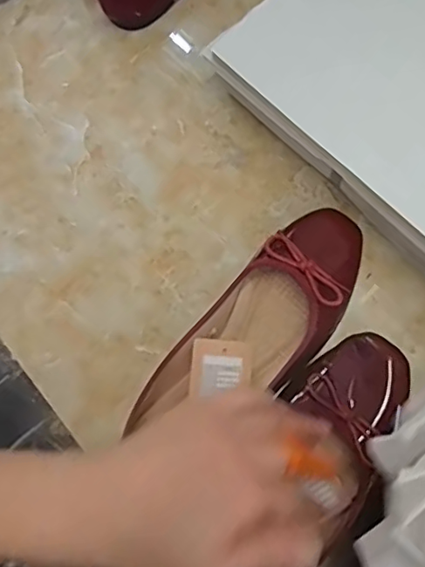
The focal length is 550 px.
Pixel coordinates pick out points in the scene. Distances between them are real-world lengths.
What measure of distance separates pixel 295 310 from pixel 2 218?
0.259m

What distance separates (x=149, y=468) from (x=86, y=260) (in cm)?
20.6

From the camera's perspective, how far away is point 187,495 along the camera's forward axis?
0.291 metres

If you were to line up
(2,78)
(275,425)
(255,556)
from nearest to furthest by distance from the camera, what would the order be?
(255,556), (275,425), (2,78)

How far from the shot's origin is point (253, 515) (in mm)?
289

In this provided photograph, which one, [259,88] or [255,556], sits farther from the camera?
[259,88]

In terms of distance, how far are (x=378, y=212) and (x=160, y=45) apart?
26.4cm

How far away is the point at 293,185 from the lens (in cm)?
46.2

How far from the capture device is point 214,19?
0.528 meters

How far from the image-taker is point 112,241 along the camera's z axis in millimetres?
459

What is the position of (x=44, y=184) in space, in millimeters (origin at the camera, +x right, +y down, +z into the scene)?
(-146, -87, 476)

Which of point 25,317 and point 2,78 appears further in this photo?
point 2,78

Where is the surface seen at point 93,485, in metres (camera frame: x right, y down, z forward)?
(-0.061, 0.104, 0.302)

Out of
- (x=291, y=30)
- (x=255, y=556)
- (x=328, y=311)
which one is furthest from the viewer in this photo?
(x=291, y=30)

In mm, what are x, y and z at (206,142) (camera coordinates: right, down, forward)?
(-5, -127, 479)

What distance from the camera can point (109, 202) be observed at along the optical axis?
1.529ft

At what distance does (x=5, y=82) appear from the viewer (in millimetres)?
509

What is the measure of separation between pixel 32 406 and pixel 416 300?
31.3 centimetres

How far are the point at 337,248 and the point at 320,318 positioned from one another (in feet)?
0.196

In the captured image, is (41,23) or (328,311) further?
(41,23)

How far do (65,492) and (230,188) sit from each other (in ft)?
0.872

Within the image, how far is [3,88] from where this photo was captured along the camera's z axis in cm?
50.9

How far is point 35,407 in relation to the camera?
0.444 metres
